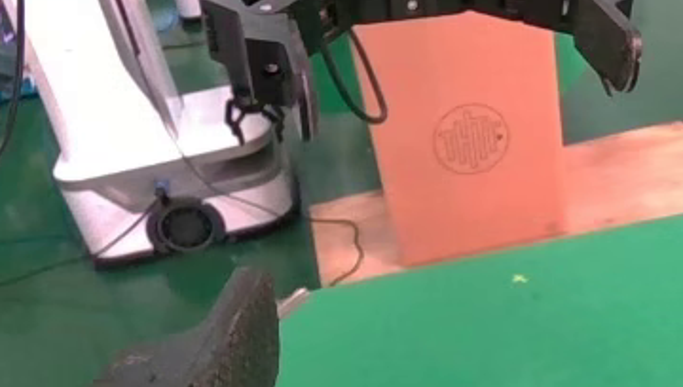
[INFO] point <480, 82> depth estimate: 1.3 m
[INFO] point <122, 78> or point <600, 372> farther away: Point <122, 78>
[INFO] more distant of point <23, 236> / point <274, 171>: Point <23, 236>
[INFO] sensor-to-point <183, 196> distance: 2.1 m
